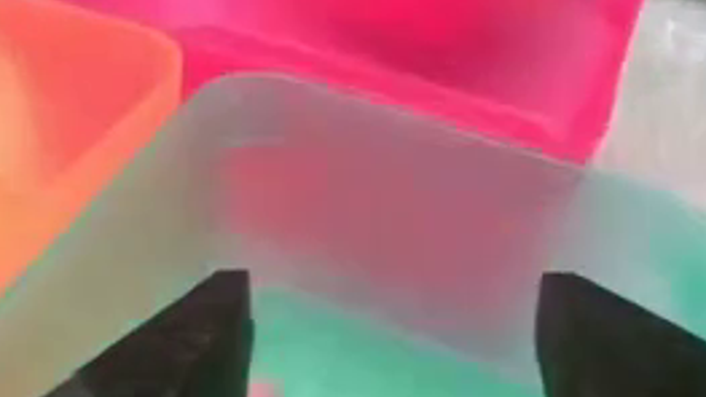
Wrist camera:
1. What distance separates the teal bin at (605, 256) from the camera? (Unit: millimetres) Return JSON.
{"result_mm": 213}
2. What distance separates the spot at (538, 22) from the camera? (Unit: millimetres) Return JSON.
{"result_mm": 325}
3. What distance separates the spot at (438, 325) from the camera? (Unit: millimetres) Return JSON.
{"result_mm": 247}
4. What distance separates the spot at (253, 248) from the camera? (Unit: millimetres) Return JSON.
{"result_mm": 247}
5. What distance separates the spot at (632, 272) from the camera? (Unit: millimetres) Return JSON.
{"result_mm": 208}
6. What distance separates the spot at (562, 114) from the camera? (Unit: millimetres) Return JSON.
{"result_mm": 331}
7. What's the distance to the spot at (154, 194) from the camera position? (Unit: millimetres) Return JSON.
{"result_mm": 198}
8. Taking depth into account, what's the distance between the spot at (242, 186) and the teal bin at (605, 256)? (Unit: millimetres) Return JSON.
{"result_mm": 93}
